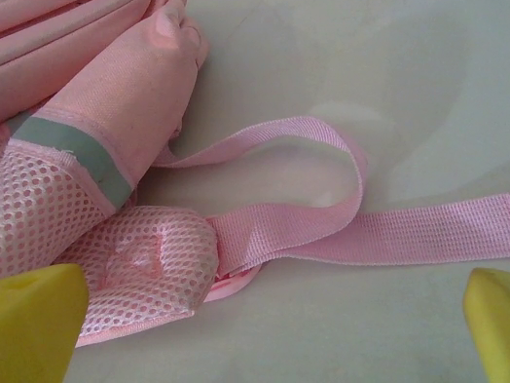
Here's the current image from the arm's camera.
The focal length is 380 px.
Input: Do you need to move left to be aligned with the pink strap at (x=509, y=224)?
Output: no
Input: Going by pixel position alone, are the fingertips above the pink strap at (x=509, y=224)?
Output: No.
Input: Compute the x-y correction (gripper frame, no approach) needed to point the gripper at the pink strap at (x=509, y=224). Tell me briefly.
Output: The gripper should go 9.2 cm right and 2.1 cm down.
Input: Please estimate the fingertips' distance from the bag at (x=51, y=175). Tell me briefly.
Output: Estimated at 8.8 cm.
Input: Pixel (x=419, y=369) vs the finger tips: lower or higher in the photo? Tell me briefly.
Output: Pixel (x=419, y=369) is lower in the photo.
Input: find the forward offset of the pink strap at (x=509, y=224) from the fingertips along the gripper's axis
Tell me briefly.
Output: Still 5.2 cm.
